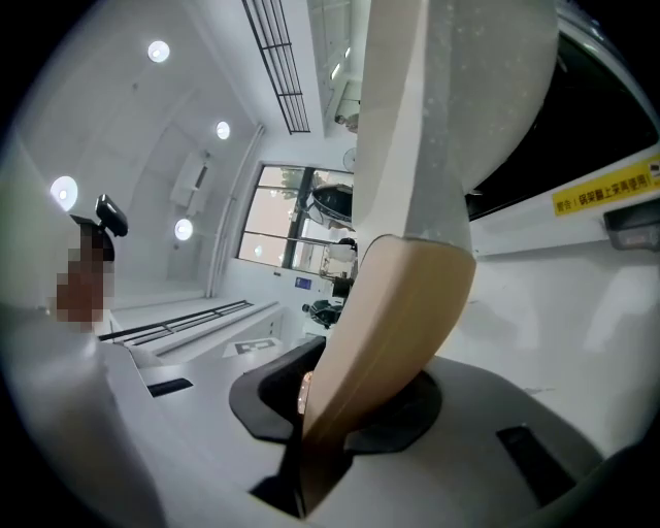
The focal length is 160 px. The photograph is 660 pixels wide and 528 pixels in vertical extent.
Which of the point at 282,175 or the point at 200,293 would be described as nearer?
the point at 200,293

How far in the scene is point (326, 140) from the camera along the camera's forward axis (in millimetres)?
4423

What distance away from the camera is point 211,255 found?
4015mm

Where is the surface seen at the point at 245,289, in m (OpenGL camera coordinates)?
(-2.676, -0.789, -4.220)

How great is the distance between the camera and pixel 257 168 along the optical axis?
460.5 centimetres

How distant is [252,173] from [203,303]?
14.070 feet

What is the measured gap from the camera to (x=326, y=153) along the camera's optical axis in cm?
442.6

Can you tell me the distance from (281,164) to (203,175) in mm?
2607

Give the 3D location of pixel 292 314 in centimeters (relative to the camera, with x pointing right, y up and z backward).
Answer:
(-122.6, -144.0, -416.5)

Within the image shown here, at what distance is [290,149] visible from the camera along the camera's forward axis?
4.514 metres

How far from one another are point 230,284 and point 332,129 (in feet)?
19.982

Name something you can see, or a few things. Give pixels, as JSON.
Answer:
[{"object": "pan", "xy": [454, 103]}, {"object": "handle", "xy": [382, 340]}]

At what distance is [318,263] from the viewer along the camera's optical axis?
14.850ft

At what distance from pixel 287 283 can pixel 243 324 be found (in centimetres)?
192.2

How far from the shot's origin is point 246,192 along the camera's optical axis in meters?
4.461

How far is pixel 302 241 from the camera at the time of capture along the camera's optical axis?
4564 mm

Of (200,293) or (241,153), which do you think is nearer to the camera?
(200,293)
